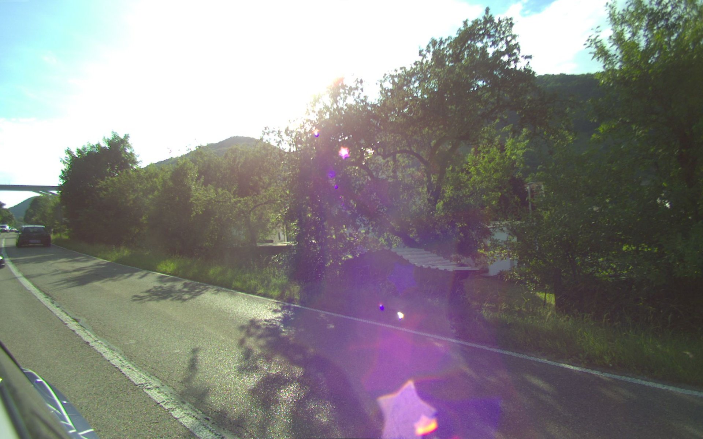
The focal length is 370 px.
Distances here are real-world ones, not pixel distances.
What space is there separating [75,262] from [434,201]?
47.8 ft

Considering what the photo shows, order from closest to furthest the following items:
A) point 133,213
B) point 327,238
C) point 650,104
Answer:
point 650,104 < point 327,238 < point 133,213

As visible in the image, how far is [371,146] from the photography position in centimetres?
1028

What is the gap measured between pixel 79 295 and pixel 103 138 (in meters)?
27.9

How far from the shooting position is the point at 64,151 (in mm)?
27520

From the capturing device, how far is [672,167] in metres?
5.39

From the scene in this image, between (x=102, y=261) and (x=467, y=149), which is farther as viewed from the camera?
(x=102, y=261)

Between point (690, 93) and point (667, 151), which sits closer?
point (690, 93)

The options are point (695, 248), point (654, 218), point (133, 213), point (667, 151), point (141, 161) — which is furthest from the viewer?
point (141, 161)

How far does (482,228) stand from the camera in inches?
429

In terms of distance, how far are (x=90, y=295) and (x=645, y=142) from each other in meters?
10.4

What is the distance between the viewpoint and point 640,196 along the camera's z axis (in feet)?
17.3

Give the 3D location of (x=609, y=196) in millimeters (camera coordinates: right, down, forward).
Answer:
(4073, -324, 5661)

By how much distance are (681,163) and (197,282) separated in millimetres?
9738

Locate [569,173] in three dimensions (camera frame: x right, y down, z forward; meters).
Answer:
(3.85, -0.76, 6.30)

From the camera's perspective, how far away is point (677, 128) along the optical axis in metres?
5.43

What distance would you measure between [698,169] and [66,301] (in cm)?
1055

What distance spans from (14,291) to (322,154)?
25.1ft

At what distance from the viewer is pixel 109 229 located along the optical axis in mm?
23293

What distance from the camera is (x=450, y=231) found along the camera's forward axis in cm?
1041

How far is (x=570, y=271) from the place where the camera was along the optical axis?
6.37m

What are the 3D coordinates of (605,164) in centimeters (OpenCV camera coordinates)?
(405, -82, 570)

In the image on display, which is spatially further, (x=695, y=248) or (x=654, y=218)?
(x=654, y=218)
